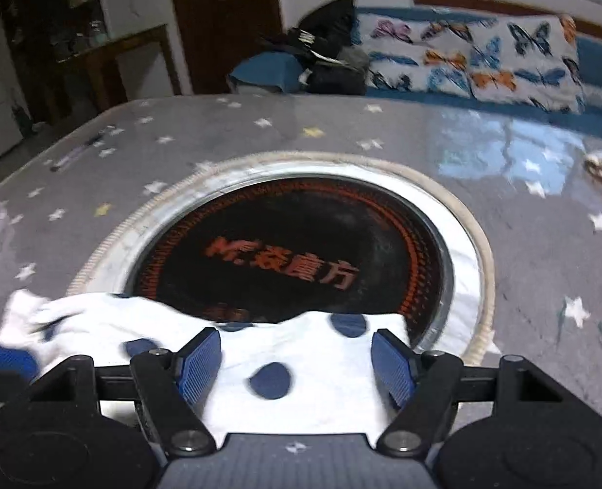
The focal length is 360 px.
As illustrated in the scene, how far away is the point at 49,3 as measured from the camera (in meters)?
2.481

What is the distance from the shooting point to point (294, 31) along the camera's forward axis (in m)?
1.477

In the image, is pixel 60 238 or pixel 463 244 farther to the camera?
pixel 60 238

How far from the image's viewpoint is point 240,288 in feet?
0.770

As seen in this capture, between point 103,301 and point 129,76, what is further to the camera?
point 129,76

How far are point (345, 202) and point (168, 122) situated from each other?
14.38 inches

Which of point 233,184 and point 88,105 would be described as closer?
point 233,184

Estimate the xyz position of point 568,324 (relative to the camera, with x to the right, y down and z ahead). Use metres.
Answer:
(0.162, 0.048, 0.169)

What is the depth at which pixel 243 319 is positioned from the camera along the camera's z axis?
21.4cm

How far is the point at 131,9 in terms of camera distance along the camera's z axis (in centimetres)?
223.9

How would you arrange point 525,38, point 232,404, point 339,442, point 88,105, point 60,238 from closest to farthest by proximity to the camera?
point 339,442, point 232,404, point 60,238, point 525,38, point 88,105

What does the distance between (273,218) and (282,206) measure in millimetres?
17

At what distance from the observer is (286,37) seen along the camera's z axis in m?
1.487

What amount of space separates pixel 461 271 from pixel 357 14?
6.130 ft

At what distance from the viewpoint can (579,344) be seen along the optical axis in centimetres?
15.8

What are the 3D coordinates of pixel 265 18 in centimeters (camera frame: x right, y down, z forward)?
(-23.6, -152.3, 208.5)

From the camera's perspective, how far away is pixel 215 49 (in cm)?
242.9

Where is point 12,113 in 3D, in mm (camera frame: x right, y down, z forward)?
(-3587, -1654, 3204)

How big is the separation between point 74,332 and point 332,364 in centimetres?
11.5

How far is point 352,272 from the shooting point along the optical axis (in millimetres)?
233

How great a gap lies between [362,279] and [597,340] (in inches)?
6.32

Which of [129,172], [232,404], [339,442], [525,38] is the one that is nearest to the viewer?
[339,442]

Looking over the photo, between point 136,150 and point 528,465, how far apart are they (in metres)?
0.507
